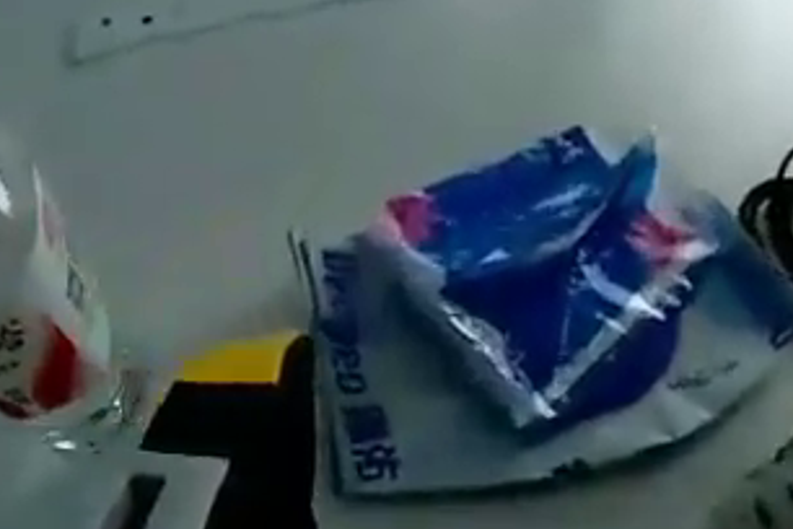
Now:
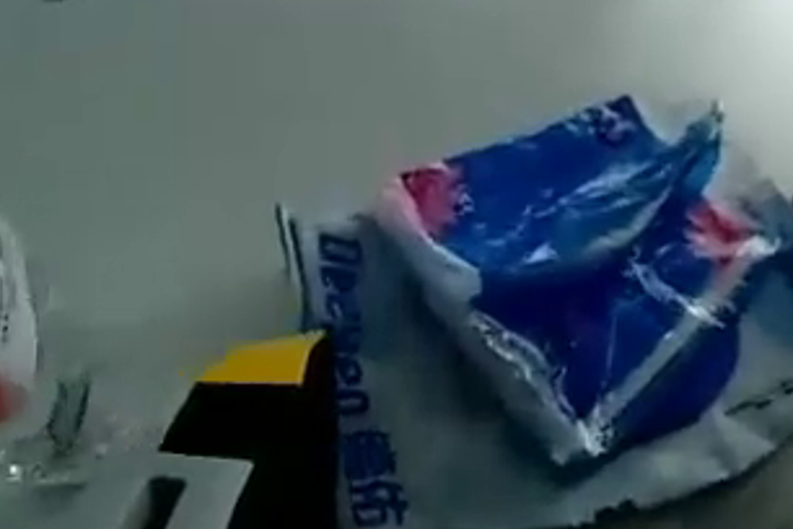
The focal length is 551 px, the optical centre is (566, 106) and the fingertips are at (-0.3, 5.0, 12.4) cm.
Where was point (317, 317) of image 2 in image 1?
[323, 315]
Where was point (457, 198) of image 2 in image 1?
[433, 218]
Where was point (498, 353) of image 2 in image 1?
[467, 336]
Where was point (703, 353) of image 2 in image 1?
[646, 338]
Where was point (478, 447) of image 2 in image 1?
[455, 416]
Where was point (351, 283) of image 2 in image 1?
[349, 287]
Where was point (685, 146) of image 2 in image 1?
[624, 166]
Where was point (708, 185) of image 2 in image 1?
[649, 197]
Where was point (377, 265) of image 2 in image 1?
[369, 272]
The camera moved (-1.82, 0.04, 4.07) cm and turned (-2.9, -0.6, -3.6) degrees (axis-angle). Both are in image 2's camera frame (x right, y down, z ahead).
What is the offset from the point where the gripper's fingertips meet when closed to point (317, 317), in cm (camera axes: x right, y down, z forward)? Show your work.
Same point in image 1: (323, 315)
Lens distortion: significant, but it mostly cancels in the depth
Corrected for the turn = (323, 315) rotated by (2.9, 0.6, 3.6) degrees = (322, 268)
Shift in y = 268 - 317 = -49 px
Pixels from centre = 268 - 106 = 162 px
Depth = (focal length * move down - pixels from centre * move ahead) / shift = (551 * 0.04 - 162 * 4.07) / (-49) = (22.04 - 659.34) / (-49) = -637.3 / (-49) = 13.0 cm
Right of the camera ~ -6.7 cm
Down from the camera ~ 5.7 cm
Offset = (right, down, depth) - fingertips = (-6.7, 5.7, 13.0) - (-0.3, 5.0, 12.4) = (-6.4, 0.7, 0.6) cm
Between the fingers? no
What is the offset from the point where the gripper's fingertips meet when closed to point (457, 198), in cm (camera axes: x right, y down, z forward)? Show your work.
Same point in image 1: (433, 218)
Lens distortion: too large to triangulate
Estimated depth ~ 18.0 cm
Right of the camera ~ -3.7 cm
Down from the camera ~ 3.1 cm
Offset = (right, down, depth) - fingertips = (-3.7, 3.1, 18.0) - (-0.3, 5.0, 12.4) = (-3.4, -1.9, 5.6) cm
Between the fingers? no
